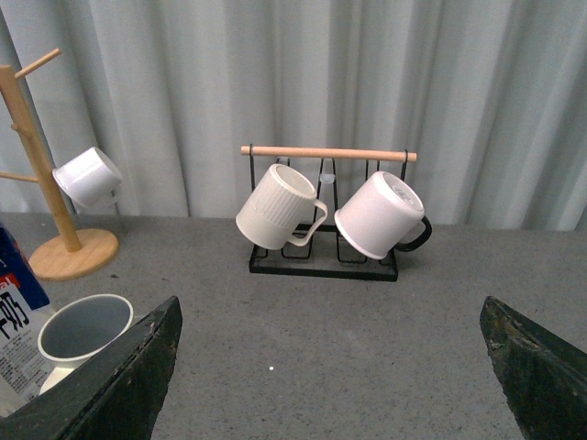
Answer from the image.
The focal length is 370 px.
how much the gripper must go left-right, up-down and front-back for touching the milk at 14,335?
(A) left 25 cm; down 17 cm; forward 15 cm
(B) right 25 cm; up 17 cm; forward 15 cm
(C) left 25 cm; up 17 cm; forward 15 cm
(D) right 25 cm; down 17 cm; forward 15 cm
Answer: A
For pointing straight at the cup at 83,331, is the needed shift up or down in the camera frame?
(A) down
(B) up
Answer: A
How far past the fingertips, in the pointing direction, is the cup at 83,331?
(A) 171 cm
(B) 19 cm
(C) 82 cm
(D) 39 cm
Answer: B
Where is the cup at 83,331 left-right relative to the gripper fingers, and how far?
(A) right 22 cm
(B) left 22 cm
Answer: B
